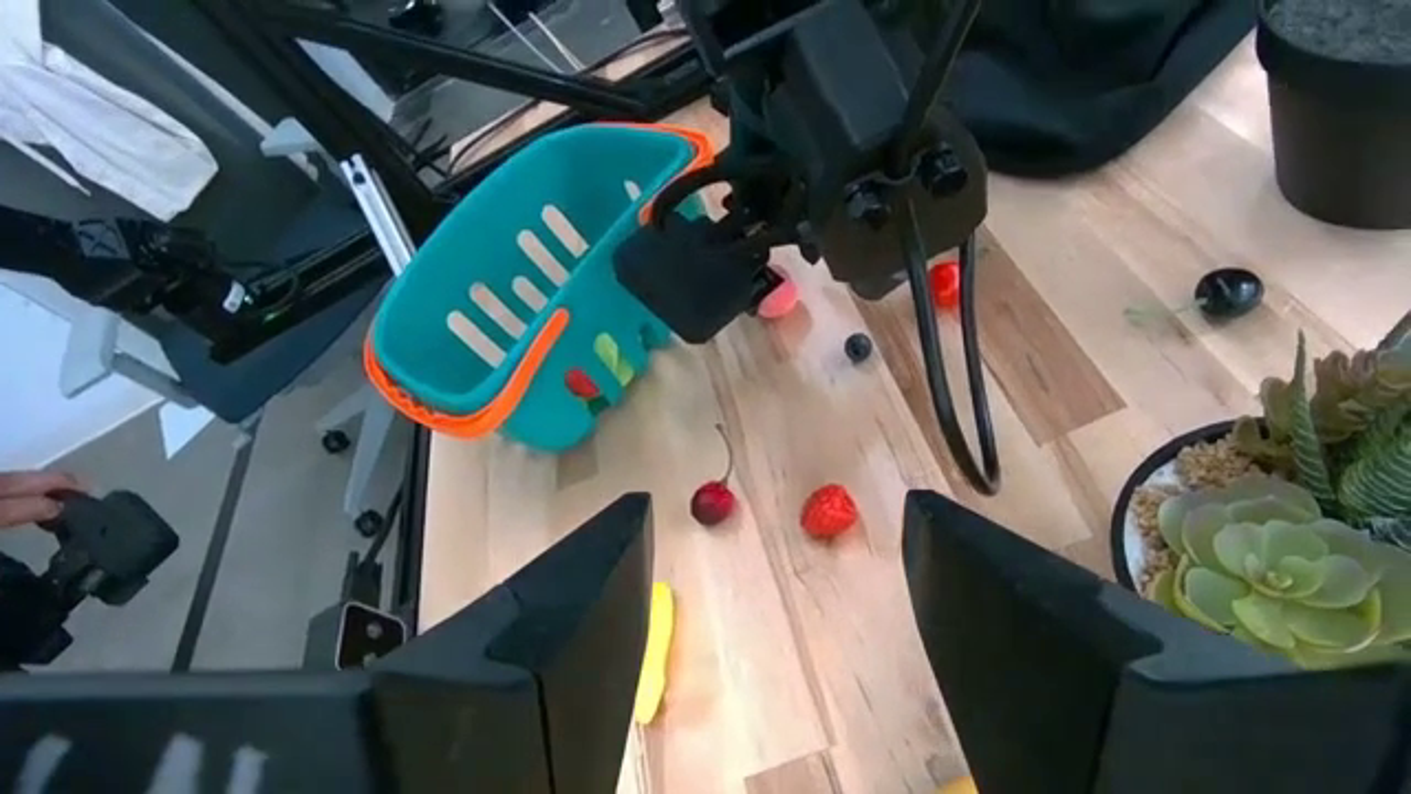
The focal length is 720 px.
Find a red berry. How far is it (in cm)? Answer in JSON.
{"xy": [830, 510], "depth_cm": 34.1}
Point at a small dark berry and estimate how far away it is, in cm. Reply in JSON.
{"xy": [860, 342], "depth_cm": 40.2}
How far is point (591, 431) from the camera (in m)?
0.459
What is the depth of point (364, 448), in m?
1.934
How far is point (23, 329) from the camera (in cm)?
250.4
